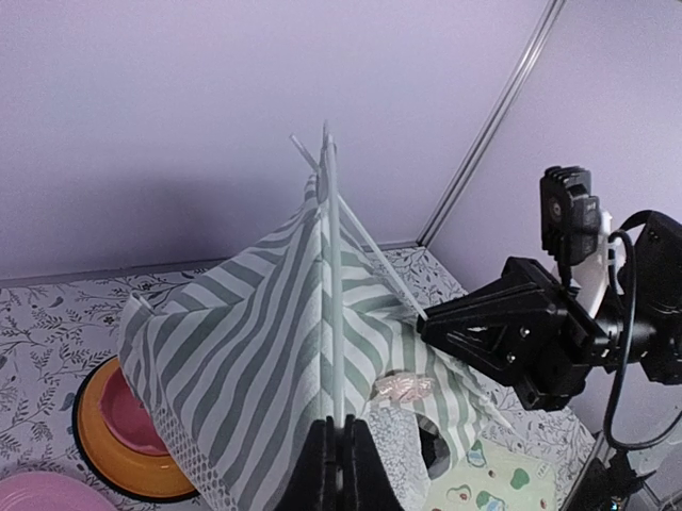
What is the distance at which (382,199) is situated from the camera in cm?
83.0

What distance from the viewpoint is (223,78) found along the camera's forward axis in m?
0.45

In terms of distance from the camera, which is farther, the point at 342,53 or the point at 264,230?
the point at 264,230

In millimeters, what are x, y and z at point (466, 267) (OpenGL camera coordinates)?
(357, -48, -968)

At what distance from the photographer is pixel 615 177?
63.1 centimetres

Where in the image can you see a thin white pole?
(334, 277)

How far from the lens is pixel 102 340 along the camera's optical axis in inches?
16.73

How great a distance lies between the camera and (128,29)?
330 mm

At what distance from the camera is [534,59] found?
731 mm

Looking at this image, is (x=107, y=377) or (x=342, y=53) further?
(x=342, y=53)

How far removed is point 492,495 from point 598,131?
769mm

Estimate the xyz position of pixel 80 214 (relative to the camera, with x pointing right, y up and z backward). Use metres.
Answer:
(-0.385, 0.054, -0.449)

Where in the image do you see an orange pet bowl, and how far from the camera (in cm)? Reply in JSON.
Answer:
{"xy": [119, 465], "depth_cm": 29.6}

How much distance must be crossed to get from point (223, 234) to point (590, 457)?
90.7cm

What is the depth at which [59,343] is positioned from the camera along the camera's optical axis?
38.6 cm

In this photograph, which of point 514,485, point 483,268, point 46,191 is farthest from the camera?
point 483,268

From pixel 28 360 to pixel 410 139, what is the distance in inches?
31.16

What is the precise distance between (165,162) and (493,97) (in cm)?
75.6

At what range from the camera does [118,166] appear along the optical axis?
0.44 meters
